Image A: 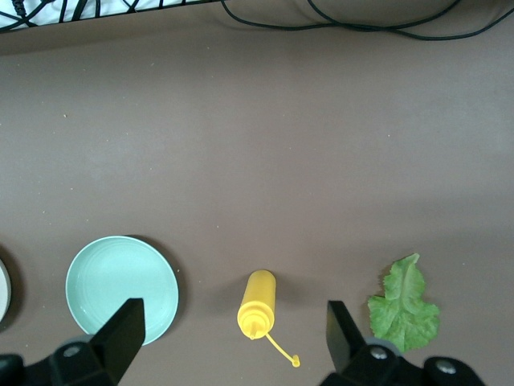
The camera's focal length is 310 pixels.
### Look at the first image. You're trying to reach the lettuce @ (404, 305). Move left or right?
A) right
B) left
A

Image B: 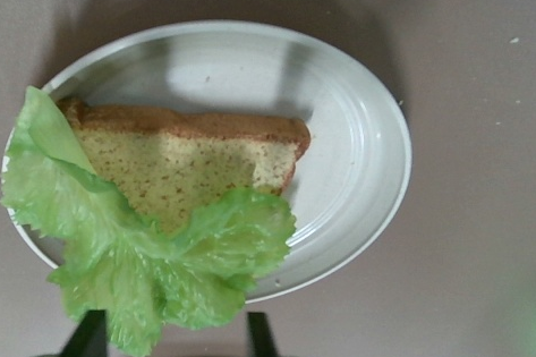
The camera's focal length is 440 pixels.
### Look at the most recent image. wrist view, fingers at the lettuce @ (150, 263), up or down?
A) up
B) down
A

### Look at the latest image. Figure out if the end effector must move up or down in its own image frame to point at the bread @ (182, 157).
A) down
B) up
B

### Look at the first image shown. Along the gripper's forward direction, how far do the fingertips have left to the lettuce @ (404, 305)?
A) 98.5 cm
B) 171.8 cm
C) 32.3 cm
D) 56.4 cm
C

